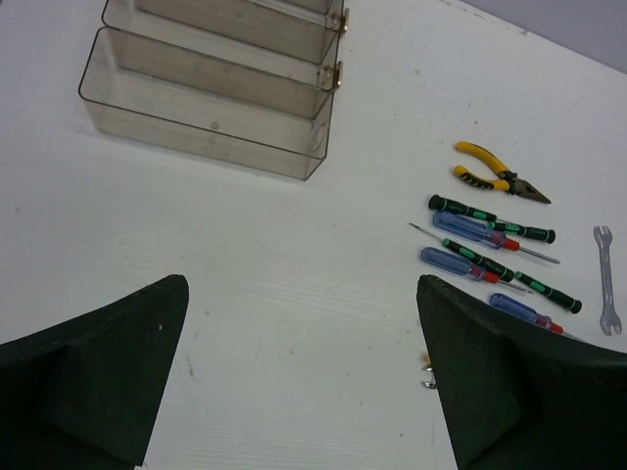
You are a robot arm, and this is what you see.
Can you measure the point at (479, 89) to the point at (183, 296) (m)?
Measured point to point, the point at (479, 89) and the point at (183, 296) are 0.546 m apart.
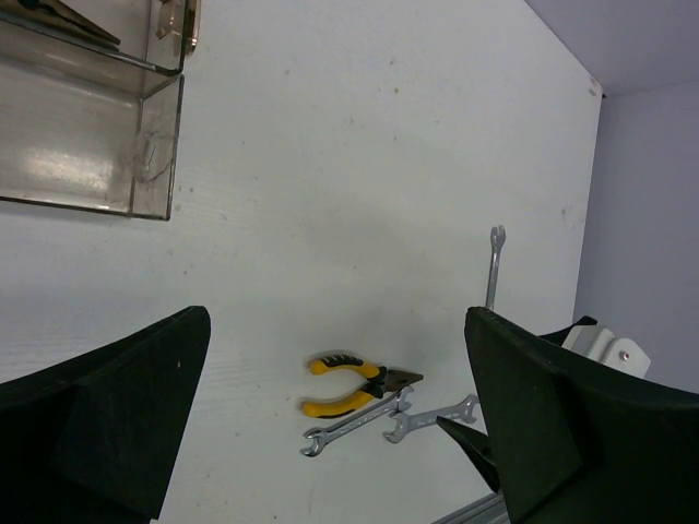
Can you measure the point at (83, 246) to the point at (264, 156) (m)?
Measured point to point, the point at (83, 246) and the point at (264, 156) are 0.145 m apart.
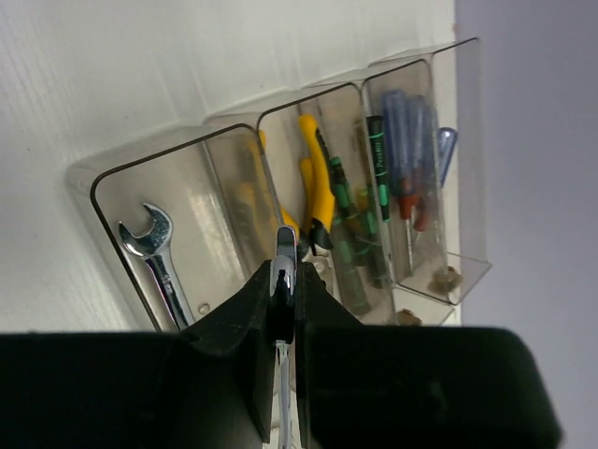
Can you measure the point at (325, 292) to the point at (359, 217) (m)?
Measured point to point, the point at (325, 292) and the point at (359, 217) are 0.210 m apart.
